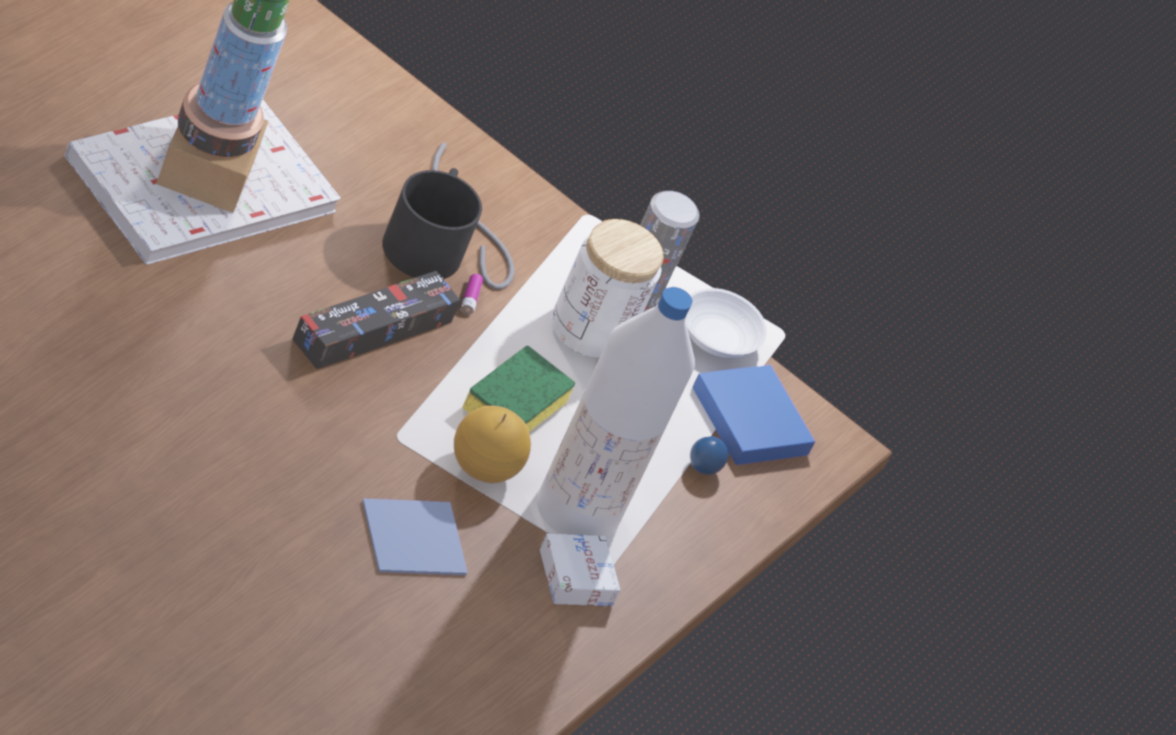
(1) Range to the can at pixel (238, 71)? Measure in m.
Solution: 4.06
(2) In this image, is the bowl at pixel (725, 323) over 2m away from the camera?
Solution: yes
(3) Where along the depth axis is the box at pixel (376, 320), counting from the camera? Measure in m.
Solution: 4.10
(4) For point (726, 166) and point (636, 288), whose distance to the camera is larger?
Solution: point (726, 166)
